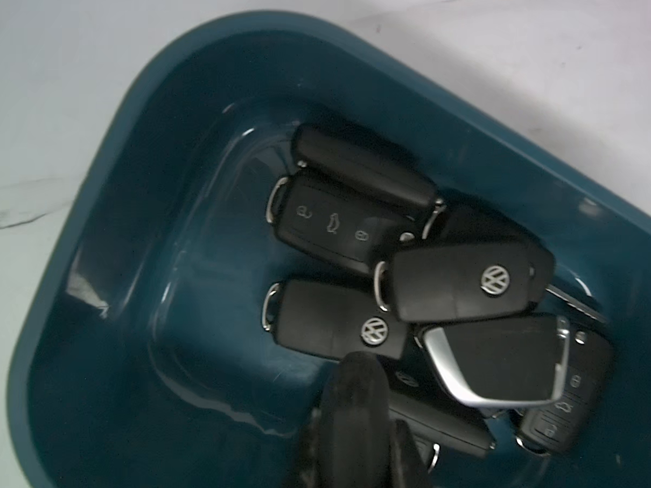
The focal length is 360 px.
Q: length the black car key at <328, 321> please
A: 0.07 m.
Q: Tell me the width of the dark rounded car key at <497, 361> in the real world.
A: 0.04 m.
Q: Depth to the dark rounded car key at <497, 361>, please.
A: 0.16 m.
